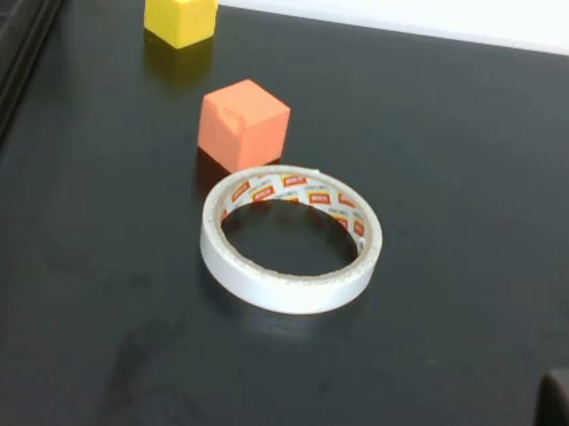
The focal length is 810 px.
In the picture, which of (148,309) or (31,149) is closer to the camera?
(148,309)

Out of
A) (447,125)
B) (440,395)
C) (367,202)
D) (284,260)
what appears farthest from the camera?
(447,125)

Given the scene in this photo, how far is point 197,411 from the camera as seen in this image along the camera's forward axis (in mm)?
356

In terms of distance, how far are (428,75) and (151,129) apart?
0.751 ft

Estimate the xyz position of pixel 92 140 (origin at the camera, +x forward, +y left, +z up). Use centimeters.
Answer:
(48.7, 11.5, 4.4)

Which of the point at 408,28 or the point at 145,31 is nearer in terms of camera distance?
the point at 145,31

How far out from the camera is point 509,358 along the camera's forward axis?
0.413 meters

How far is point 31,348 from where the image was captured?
36.7cm

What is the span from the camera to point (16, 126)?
1.583 feet

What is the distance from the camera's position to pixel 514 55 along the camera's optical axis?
0.671m

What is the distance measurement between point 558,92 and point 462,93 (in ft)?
0.282

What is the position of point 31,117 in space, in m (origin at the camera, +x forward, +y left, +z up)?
(0.492, 0.153, 0.058)

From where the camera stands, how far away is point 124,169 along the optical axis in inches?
18.56

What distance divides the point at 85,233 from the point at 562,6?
17.93 inches

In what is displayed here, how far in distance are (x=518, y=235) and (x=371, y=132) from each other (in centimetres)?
12.0

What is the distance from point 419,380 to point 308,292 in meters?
0.067

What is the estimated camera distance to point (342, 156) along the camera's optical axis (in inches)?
20.46

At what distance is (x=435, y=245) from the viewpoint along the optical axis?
0.470 m

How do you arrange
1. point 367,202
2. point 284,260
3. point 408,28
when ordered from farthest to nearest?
point 408,28, point 367,202, point 284,260

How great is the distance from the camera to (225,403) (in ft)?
1.186

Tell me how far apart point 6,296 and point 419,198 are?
0.248 meters

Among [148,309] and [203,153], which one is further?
[203,153]

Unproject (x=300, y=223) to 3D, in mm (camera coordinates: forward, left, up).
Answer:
(461, -9, -6)
